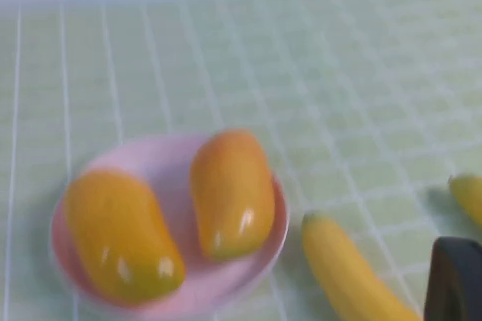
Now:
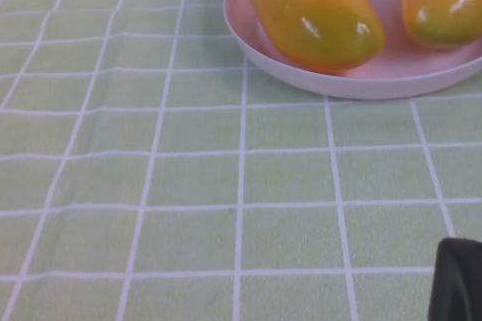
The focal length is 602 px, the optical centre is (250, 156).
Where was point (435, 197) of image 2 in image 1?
out of view
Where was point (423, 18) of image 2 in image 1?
[214, 246]
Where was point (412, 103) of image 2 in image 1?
[215, 320]
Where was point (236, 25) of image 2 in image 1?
[62, 256]
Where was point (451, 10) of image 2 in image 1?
[235, 238]
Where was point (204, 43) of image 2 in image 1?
[35, 270]
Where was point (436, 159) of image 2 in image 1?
out of view
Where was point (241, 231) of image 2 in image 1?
out of view
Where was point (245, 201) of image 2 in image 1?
out of view
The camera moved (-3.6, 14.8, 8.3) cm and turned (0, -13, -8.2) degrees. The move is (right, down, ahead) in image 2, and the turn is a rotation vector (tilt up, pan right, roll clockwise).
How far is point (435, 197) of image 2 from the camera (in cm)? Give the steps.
In image 1: out of view, so can't triangulate
Depth by eye: about 29.0 cm
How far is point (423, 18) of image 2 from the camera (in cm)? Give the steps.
In image 1: (214, 246)
Lens distortion: small
Without the rotation = (214, 246) rotated by (0, 13, 8.2) degrees = (338, 251)
Parallax in y = 251 - 18 = 233 px
Pixels from centre = 251 - 156 = 95 px
Depth = (focal length * move down - pixels from centre * move ahead) / parallax = (602 * 14.8 - 95 * 8.3) / 233 = (8909.6 - 788.5) / 233 = 8121.1 / 233 = 34.9 cm
